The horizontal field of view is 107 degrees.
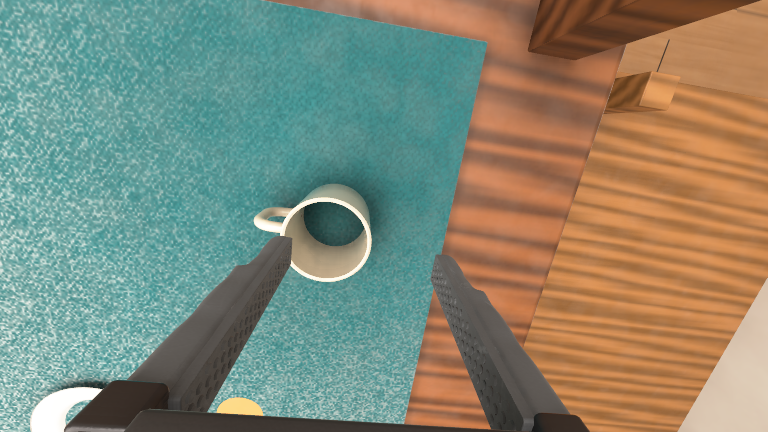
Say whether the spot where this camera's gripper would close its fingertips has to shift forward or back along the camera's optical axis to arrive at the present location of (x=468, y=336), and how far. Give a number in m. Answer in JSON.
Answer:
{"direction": "back", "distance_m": 0.058}

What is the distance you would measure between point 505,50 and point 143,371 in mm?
394

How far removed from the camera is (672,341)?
2.579 feet

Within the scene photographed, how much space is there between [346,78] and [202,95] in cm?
15.8

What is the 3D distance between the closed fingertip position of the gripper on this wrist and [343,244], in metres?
0.214

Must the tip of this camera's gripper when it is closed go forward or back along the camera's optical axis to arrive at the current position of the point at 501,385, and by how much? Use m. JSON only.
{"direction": "back", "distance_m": 0.082}

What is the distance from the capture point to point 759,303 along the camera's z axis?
45.73 inches

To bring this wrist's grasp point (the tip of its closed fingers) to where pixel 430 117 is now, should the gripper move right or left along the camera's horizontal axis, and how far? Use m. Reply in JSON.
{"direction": "right", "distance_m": 0.065}

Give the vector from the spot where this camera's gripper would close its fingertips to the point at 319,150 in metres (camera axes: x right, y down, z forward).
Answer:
(-0.064, -0.101, 0.173)

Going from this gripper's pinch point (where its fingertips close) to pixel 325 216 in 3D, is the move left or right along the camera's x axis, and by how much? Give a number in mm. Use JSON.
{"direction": "left", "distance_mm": 62}

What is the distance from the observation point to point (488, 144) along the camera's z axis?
1.172ft

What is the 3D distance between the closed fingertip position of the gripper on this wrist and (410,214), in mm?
209

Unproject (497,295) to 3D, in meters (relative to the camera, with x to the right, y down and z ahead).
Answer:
(0.165, 0.116, 0.422)

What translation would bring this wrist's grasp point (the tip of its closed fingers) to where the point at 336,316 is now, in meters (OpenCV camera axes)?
(-0.055, 0.117, 0.241)

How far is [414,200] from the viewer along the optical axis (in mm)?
363

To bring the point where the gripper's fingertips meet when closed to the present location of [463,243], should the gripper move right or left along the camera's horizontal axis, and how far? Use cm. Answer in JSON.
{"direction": "right", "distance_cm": 12.0}

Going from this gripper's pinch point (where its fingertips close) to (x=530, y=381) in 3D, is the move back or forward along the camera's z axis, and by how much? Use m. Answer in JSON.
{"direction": "back", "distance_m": 0.083}

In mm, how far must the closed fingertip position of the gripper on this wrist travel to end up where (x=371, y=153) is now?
203

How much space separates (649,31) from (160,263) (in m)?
0.562

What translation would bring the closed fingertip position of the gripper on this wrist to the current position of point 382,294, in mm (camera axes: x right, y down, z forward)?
(9, 84, 234)
